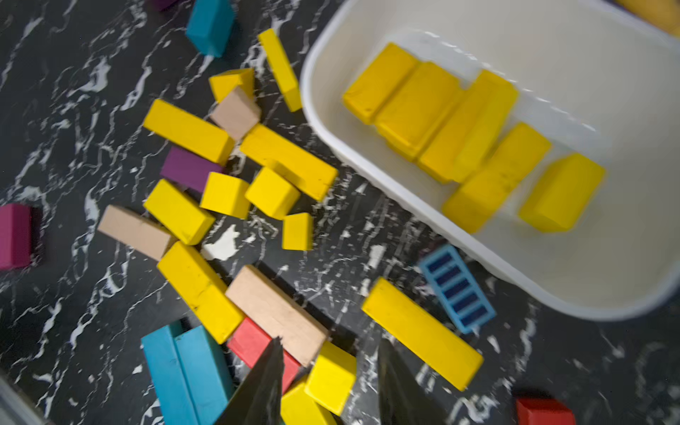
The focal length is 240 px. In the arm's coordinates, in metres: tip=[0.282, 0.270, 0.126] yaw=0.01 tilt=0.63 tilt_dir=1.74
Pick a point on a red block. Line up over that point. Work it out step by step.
Red block: pixel (537, 411)
Where the gripper would land: (345, 300)
Error right in the image: about 0.136 m
Error up in the image: about -0.063 m
Image right, in the arm's axes = (cos(yaw), sin(yaw)) = (cos(0.01), sin(0.01)) = (1.000, 0.010)
Image up, in the arm's axes = (-sin(yaw), cos(yaw)) = (-0.010, 1.000)
Move = error right * image right + error up * image up = 0.136 * (1.000, 0.010) + (-0.063) * (-0.010, 1.000) = (0.137, -0.062) m
New position = tip + move = (0.282, 0.270) + (0.137, -0.062) = (0.419, 0.208) m
Distance to move = sqrt(0.137^2 + (-0.062)^2) = 0.150 m
Lined up already (within 0.02 m)? 0.150 >= 0.02, so no
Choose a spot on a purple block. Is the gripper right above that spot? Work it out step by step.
Purple block: pixel (187, 169)
Where the gripper would land: (345, 300)
Error right in the image: about -0.147 m
Error up in the image: about 0.108 m
Image right, in the arm's axes = (cos(yaw), sin(yaw)) = (cos(0.01), sin(0.01)) = (1.000, 0.010)
Image up, in the arm's axes = (-sin(yaw), cos(yaw)) = (-0.010, 1.000)
Move = error right * image right + error up * image up = -0.147 * (1.000, 0.010) + 0.108 * (-0.010, 1.000) = (-0.148, 0.107) m
New position = tip + move = (0.282, 0.270) + (-0.148, 0.107) = (0.134, 0.377) m
Distance to move = sqrt((-0.148)^2 + 0.107^2) = 0.183 m
Lined up (within 0.02 m)? 0.183 >= 0.02, so no
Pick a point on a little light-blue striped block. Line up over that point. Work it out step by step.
Little light-blue striped block: pixel (449, 278)
Where the gripper would land: (345, 300)
Error right in the image: about 0.082 m
Error up in the image: about 0.020 m
Image right, in the arm's axes = (cos(yaw), sin(yaw)) = (cos(0.01), sin(0.01)) = (1.000, 0.010)
Image up, in the arm's axes = (-sin(yaw), cos(yaw)) = (-0.010, 1.000)
Move = error right * image right + error up * image up = 0.082 * (1.000, 0.010) + 0.020 * (-0.010, 1.000) = (0.082, 0.021) m
New position = tip + move = (0.282, 0.270) + (0.082, 0.021) = (0.364, 0.291) m
Distance to move = sqrt(0.082^2 + 0.021^2) = 0.085 m
Lined up already (within 0.02 m)? 0.085 >= 0.02, so no
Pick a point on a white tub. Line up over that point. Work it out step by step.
White tub: pixel (596, 75)
Where the gripper would land: (345, 300)
Error right in the image: about 0.182 m
Error up in the image: about 0.156 m
Image right, in the arm's axes = (cos(yaw), sin(yaw)) = (cos(0.01), sin(0.01)) = (1.000, 0.010)
Image up, in the arm's axes = (-sin(yaw), cos(yaw)) = (-0.010, 1.000)
Move = error right * image right + error up * image up = 0.182 * (1.000, 0.010) + 0.156 * (-0.010, 1.000) = (0.180, 0.158) m
New position = tip + move = (0.282, 0.270) + (0.180, 0.158) = (0.462, 0.428) m
Distance to move = sqrt(0.180^2 + 0.158^2) = 0.240 m
Lined up already (within 0.02 m)? 0.240 >= 0.02, so no
